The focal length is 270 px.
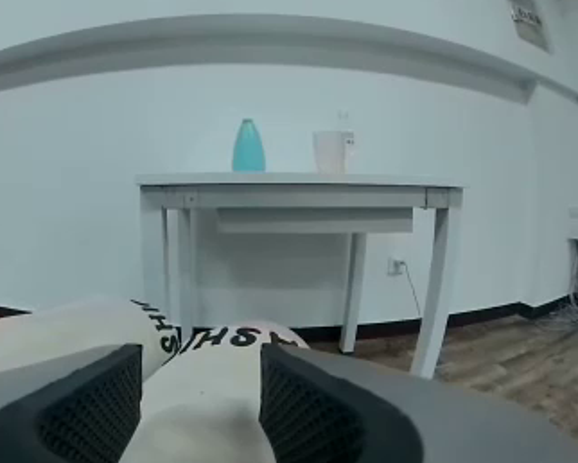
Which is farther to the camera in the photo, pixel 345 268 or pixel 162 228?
pixel 345 268

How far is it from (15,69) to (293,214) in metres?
1.607

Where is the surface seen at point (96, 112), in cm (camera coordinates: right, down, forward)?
(-85.1, -55.7, 95.4)

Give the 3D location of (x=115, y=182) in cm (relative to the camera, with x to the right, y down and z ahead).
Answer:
(-76.0, -22.1, 102.6)

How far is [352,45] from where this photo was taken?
117.8cm

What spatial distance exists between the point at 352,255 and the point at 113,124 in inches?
47.50

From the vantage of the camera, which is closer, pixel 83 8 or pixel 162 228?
pixel 162 228

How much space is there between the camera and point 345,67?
3.886ft

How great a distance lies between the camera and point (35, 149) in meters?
0.898

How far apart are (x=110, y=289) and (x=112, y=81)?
1.009 metres

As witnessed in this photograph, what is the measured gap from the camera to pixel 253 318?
122.2 cm

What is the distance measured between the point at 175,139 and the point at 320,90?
2.269 ft

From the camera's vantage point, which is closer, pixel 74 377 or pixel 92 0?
pixel 74 377

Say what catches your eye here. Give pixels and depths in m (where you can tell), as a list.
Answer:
- white tabletop (298,187): 0.587 m
- clear container (332,149)
- teal cup (248,146): 0.614 m

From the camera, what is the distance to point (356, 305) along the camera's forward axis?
3.963 feet

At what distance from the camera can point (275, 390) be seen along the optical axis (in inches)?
3.47

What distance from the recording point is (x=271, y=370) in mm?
89

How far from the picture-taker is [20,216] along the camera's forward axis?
925 mm
